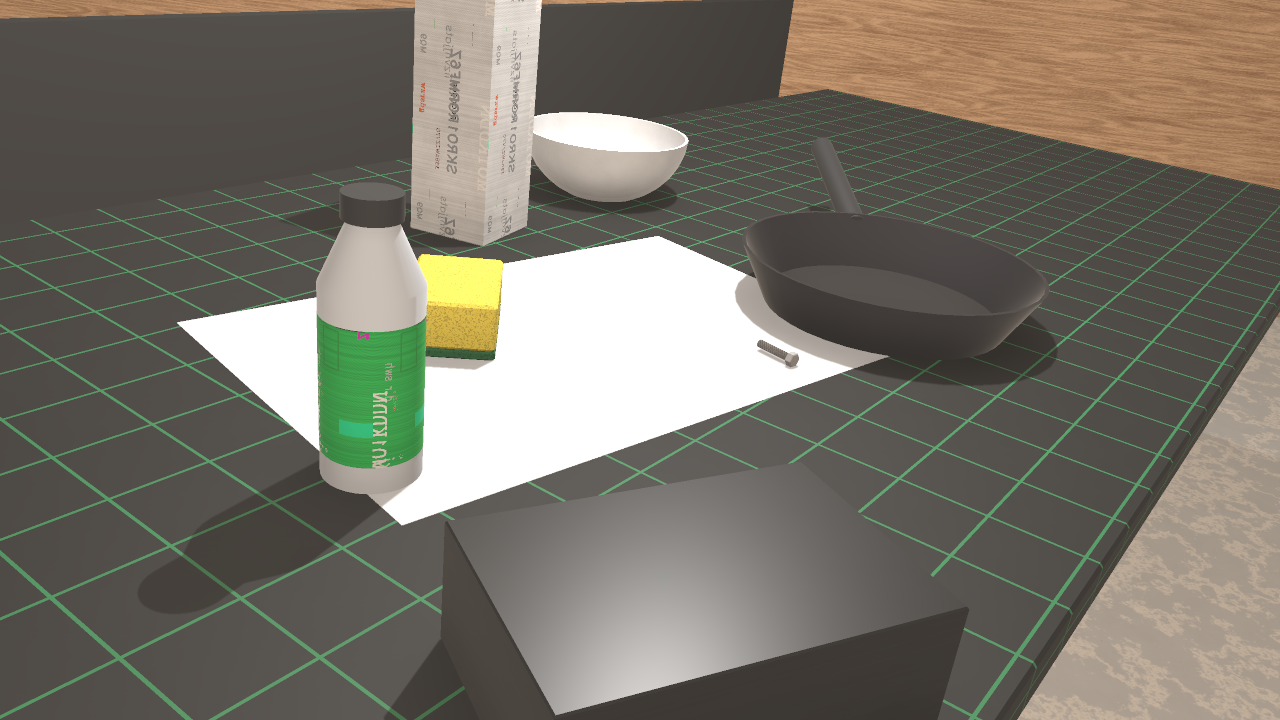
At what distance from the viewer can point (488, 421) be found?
61.6 cm

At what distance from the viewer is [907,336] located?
2.468 feet

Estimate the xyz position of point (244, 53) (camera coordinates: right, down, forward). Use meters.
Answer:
(-0.390, -0.303, 1.048)

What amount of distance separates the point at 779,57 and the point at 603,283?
3.819 feet

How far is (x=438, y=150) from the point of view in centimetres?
88.0

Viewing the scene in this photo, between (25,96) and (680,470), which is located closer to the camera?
(680,470)

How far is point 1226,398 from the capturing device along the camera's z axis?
8.626ft

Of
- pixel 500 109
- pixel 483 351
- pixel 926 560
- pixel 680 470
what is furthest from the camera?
pixel 500 109

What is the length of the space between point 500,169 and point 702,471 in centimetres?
40.0

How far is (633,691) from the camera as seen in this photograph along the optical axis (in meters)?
0.341

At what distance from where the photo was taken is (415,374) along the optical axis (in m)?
0.522

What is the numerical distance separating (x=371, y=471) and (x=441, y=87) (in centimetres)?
43.1

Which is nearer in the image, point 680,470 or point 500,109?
point 680,470

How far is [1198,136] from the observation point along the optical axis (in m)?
3.031

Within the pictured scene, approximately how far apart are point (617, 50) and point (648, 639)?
126.2 centimetres

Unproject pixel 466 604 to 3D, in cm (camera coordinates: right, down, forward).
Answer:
(-6.6, 9.3, 40.2)

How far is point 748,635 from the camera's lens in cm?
37.3
